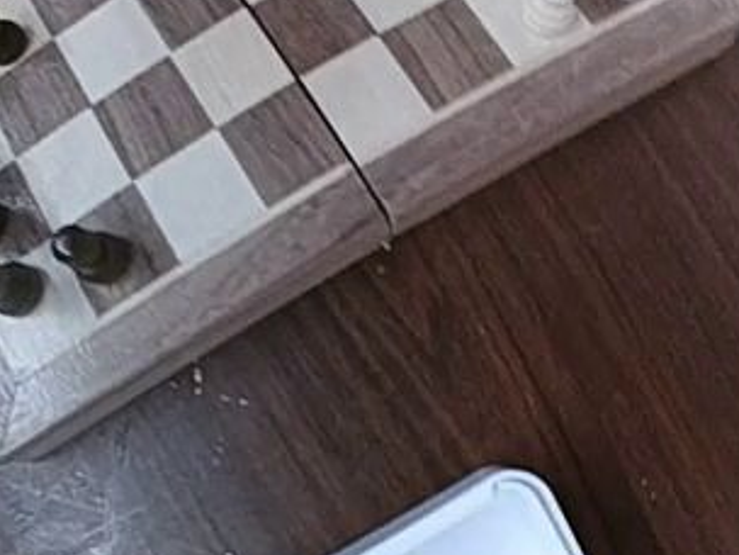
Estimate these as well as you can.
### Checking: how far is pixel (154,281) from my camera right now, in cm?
Around 23.7 cm.

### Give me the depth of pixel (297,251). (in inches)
It's 9.3 in away.

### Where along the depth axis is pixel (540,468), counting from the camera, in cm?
Pixel (540,468) sits about 24.8 cm away.

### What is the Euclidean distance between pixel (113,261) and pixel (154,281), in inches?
0.5 in or so.

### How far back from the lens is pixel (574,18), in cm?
The camera is 24.2 cm from pixel (574,18).

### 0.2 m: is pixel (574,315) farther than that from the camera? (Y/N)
Y

